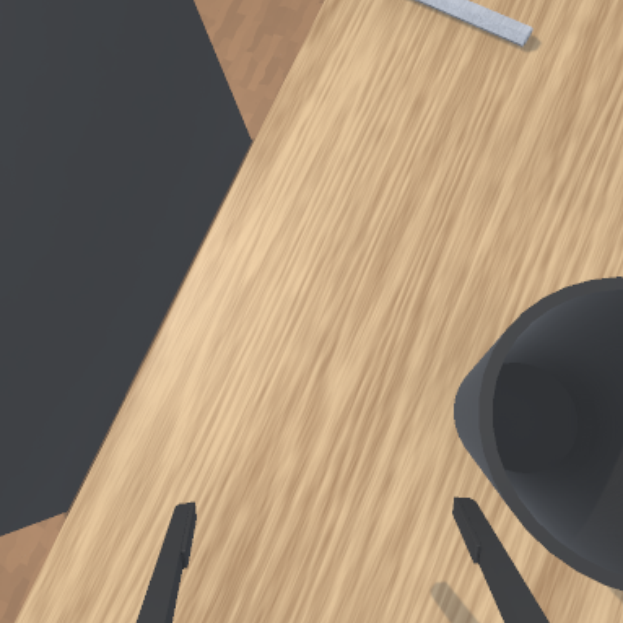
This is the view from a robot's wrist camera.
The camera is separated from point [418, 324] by 22 cm.
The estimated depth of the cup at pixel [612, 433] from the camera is 18 cm.
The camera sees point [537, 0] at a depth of 24 cm.
